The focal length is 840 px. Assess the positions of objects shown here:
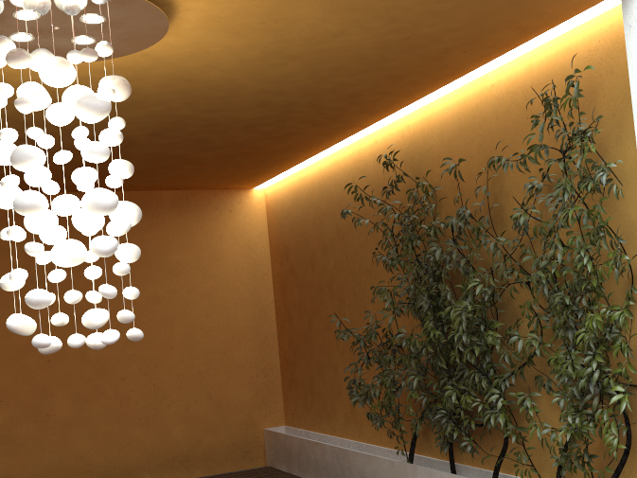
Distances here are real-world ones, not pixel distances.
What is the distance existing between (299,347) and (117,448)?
6.81ft

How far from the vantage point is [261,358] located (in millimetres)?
8990

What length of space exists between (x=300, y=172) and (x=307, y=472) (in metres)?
2.90

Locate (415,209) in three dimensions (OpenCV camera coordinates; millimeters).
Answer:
(727, -219, 6357)

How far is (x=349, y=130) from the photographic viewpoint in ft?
22.2

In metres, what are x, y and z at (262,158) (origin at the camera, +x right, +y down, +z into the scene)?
(-0.50, -0.72, 7.59)

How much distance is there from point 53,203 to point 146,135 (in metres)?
2.80

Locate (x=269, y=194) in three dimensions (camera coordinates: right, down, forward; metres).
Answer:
(-0.53, -0.48, 9.12)

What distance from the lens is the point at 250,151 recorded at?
7250 mm

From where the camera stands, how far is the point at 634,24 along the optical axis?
4003mm

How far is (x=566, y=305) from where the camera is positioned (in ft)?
15.0

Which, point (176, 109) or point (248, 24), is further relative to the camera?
point (176, 109)

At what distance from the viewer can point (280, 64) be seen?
16.1 ft

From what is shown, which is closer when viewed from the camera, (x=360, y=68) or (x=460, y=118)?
(x=360, y=68)

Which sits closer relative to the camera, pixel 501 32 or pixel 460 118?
pixel 501 32

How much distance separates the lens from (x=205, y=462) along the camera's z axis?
860 cm

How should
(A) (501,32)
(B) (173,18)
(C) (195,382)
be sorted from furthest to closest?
(C) (195,382) > (A) (501,32) > (B) (173,18)

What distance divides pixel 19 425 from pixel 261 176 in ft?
11.1

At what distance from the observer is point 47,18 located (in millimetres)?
3698

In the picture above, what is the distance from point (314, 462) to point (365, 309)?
1.62 metres

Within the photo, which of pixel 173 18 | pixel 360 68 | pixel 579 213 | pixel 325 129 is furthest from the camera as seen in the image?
pixel 325 129

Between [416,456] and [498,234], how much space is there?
203 cm

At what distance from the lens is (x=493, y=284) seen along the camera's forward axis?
480 cm
